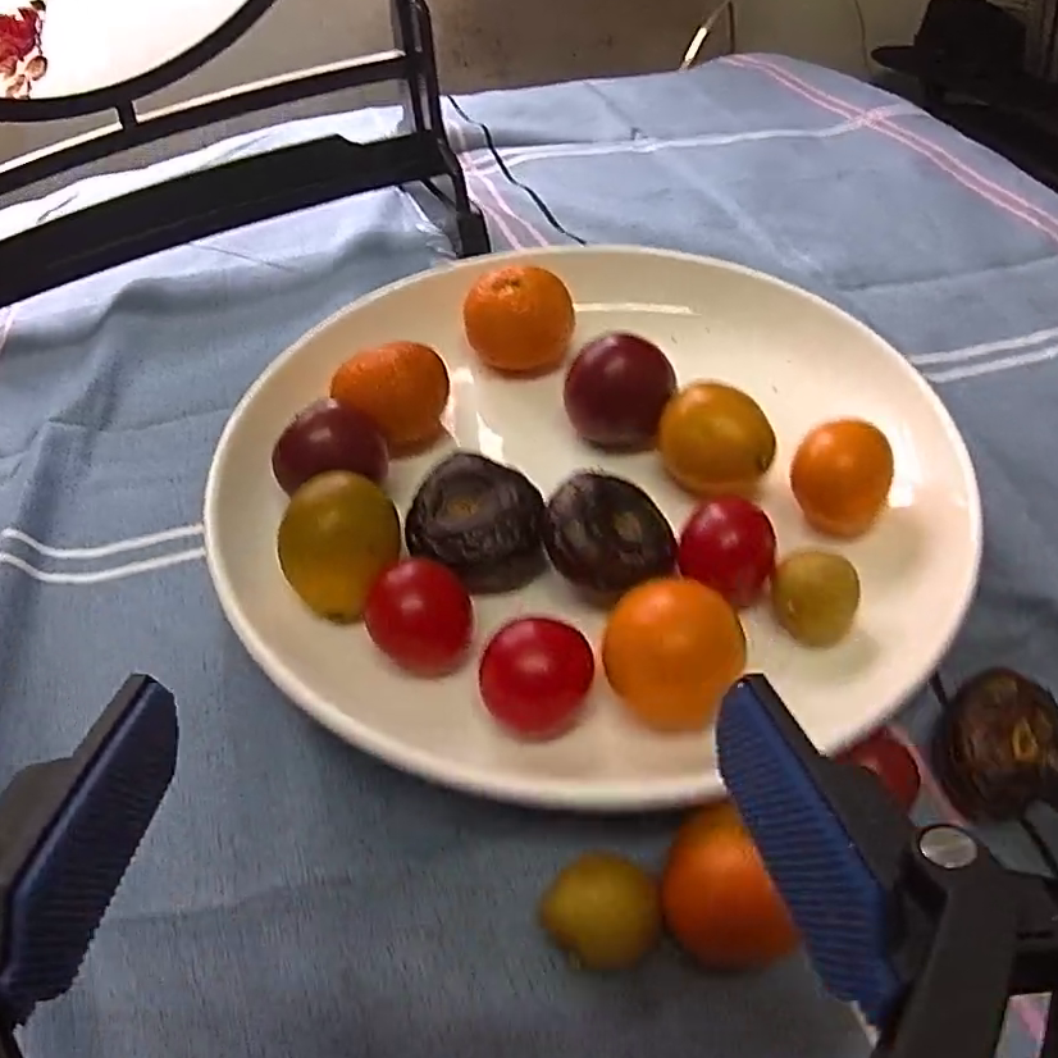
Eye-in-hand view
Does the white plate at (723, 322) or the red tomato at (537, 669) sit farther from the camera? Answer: the white plate
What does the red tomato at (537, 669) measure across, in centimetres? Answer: 2.8 centimetres
